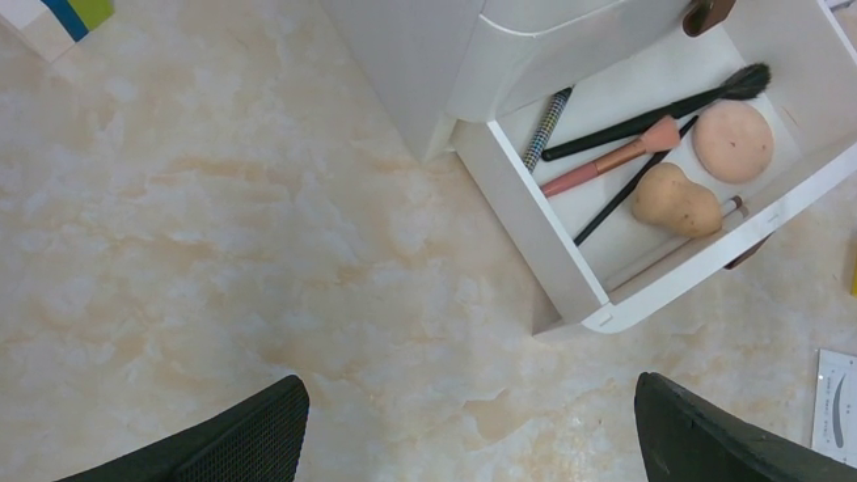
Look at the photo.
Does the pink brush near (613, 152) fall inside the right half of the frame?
yes

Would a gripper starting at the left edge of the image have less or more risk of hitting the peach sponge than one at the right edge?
less

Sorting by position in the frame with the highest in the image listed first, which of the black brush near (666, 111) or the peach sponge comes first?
the black brush

